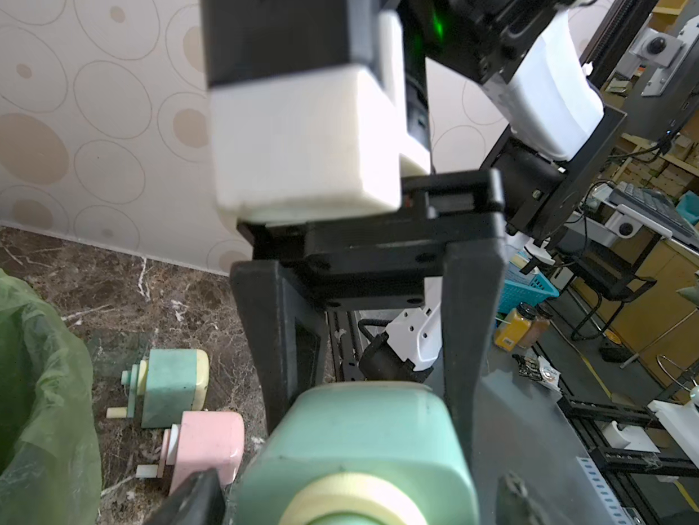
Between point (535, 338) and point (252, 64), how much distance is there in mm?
951

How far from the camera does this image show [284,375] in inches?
5.42

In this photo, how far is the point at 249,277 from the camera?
0.453 feet

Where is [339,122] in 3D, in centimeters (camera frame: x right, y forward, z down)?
(-0.2, 6.4, -2.2)

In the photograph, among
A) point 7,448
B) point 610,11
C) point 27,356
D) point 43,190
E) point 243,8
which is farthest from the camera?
point 43,190

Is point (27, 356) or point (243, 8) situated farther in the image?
point (27, 356)

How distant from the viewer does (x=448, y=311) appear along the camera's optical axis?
0.129m

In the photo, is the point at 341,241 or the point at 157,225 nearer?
the point at 341,241

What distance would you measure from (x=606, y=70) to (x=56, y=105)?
2.830 feet

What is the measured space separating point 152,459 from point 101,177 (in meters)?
0.451

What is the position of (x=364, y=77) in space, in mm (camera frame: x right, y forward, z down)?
(2, 63, -28)

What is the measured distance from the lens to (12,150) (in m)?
0.604

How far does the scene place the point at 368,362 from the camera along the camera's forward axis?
47.5cm

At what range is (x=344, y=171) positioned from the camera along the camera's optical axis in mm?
65

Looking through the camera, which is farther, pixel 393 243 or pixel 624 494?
pixel 624 494

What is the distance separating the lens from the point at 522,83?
0.235 meters

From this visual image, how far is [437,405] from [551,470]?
2.198 feet

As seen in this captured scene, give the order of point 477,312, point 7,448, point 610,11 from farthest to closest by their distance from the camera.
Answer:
1. point 610,11
2. point 7,448
3. point 477,312

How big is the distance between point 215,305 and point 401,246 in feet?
1.823

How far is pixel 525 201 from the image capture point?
0.379 metres

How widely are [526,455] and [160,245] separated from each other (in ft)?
2.455

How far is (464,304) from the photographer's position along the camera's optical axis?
12.7cm

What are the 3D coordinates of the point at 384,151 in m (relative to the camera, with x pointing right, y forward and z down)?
(0.007, 0.073, -0.020)
